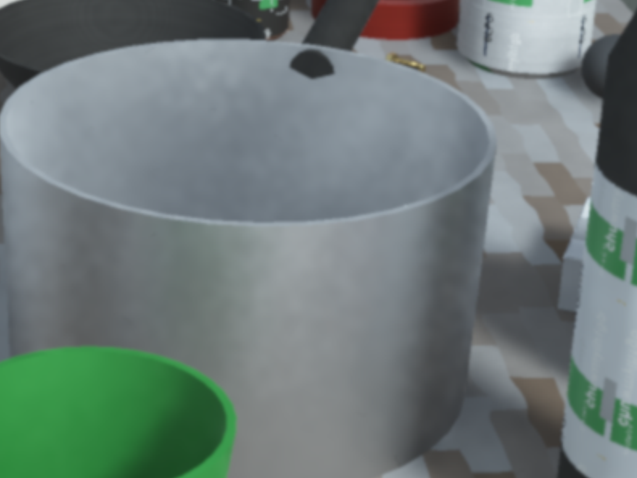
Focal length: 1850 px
From the viewpoint of this photo, point (x=379, y=194) is 84.0 centimeters away.
The range from the camera to point (x=442, y=7) is 120.3 centimeters.
The 3D distance between point (x=607, y=276) and point (x=442, y=7) comes to 59.8 centimeters.
